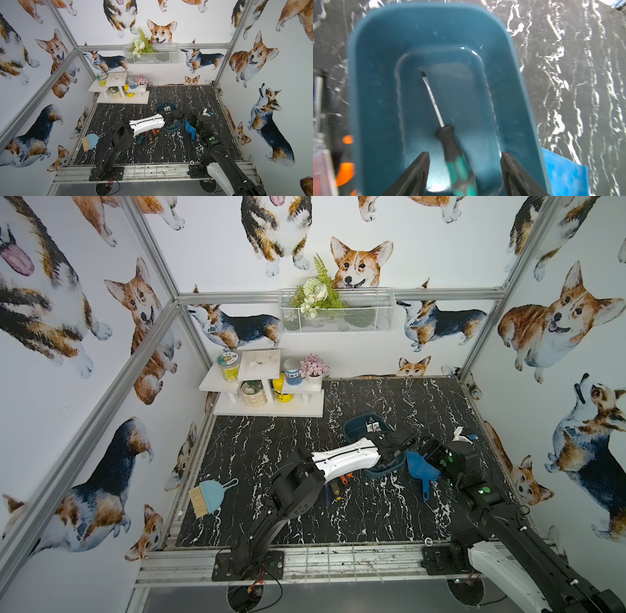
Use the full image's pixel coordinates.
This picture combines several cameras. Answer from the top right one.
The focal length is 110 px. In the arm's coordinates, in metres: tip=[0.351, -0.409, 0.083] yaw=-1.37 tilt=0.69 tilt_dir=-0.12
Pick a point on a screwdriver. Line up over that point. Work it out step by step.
Screwdriver: pixel (450, 141)
Where the gripper would land: (456, 143)
Gap right in the picture ≈ -0.007 m
Gap up in the picture ≈ 0.004 m
Picture right, in the arm's axes = (cos(yaw), sin(yaw)) = (cos(-1.37), sin(-1.37)) = (0.199, -0.980)
Picture up, in the arm's axes = (-sin(yaw), cos(yaw)) = (0.980, 0.199)
Move = gap right * picture right + gap up * picture up = -0.007 * (0.199, -0.980) + 0.004 * (0.980, 0.199) = (0.003, 0.008) m
New position = tip + move = (0.351, -0.409) + (0.003, 0.008) = (0.354, -0.401) m
Distance to move = sqrt(0.003^2 + 0.008^2) = 0.009 m
Lined up already (within 0.02 m)? 0.009 < 0.02, so yes
